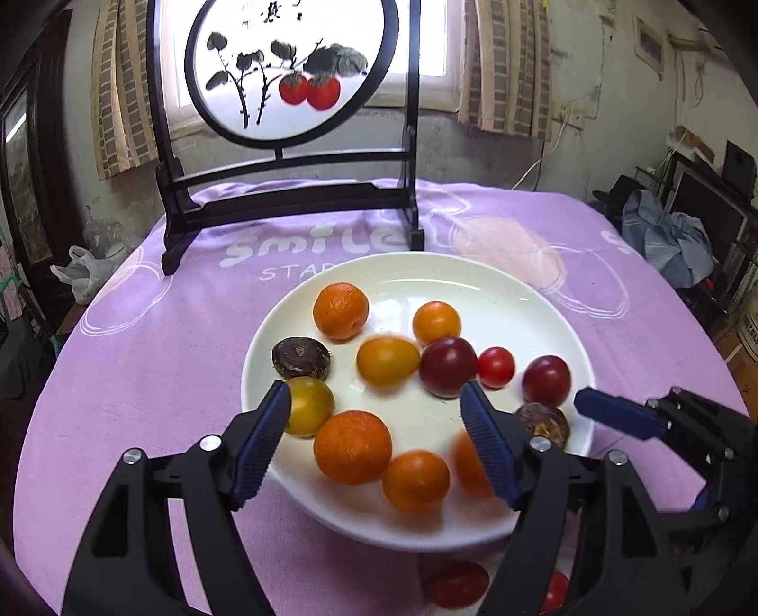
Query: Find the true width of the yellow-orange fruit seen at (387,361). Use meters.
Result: 0.041m
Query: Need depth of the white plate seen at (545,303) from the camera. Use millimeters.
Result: The white plate seen at (545,303) sits about 228mm away.
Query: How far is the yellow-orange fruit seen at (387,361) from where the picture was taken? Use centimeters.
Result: Roughly 17.7cm from the viewpoint.
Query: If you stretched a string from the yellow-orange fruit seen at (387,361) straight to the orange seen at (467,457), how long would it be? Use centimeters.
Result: 7.5cm
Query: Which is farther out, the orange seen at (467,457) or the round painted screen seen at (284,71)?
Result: It's the round painted screen.
